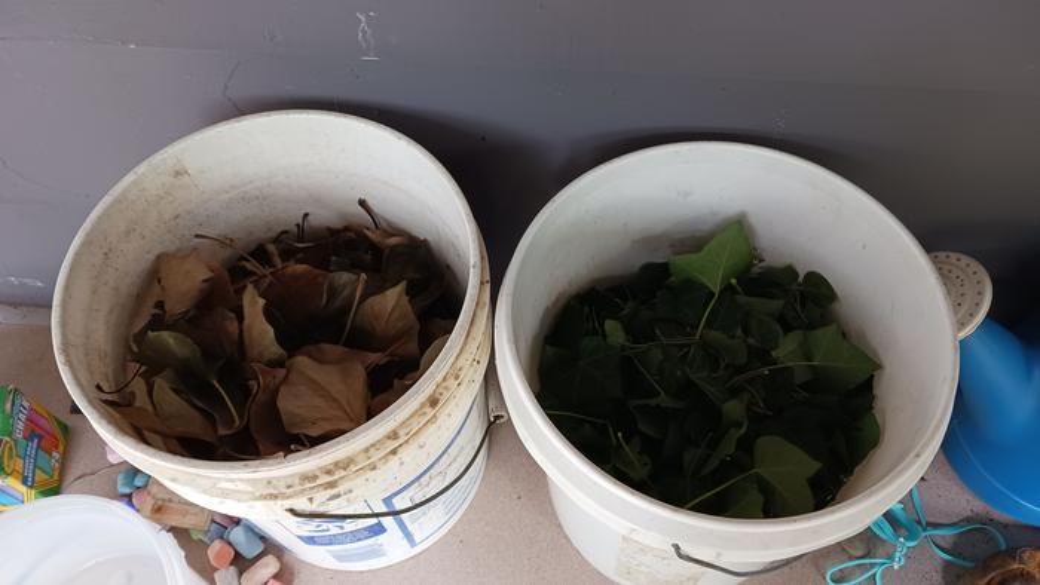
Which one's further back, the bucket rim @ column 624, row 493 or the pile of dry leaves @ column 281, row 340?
The pile of dry leaves.
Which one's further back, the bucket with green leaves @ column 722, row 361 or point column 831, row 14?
The bucket with green leaves @ column 722, row 361.
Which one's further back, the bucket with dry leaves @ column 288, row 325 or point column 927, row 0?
The bucket with dry leaves @ column 288, row 325.
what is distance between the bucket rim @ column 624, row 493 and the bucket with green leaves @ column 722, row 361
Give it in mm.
Approx. 169mm.
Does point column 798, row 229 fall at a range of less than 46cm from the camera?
No.
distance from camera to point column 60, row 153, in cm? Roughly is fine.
Approx. 80cm.
